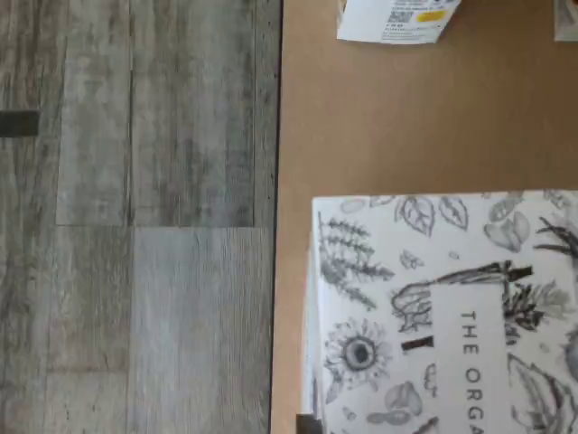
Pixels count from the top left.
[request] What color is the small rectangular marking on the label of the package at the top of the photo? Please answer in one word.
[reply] Yellow
[request] From the camera's point of view, which is nearer: the spot at (84, 259) or the spot at (461, 112)?
[reply] the spot at (461, 112)
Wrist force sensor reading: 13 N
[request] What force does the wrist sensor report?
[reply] 13 N
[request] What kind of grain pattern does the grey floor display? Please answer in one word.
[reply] Wood
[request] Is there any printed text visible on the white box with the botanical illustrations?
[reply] Yes, printed text is visible on that box.
